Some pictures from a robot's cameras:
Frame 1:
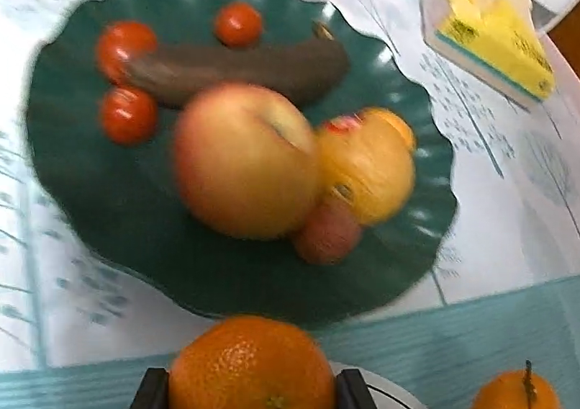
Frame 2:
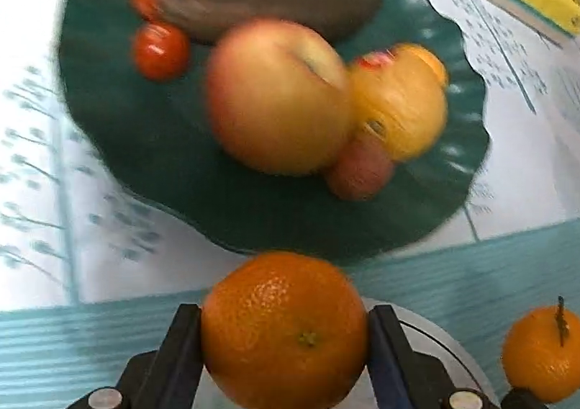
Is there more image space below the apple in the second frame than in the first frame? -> Yes.
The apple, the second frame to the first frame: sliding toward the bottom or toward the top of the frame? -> Toward the bottom.
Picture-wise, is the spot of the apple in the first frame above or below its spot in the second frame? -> Below.
